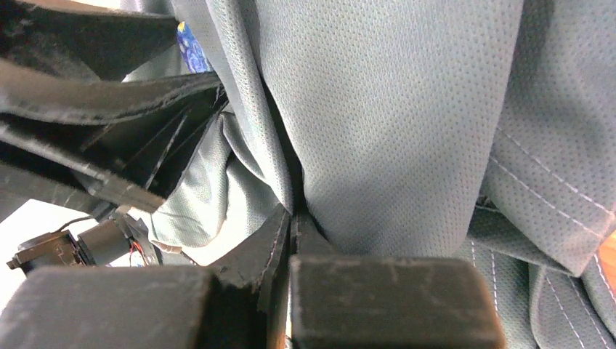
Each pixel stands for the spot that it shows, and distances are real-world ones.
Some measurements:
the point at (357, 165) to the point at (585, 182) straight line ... 58 mm
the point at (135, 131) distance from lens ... 134 mm
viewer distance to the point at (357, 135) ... 100 mm
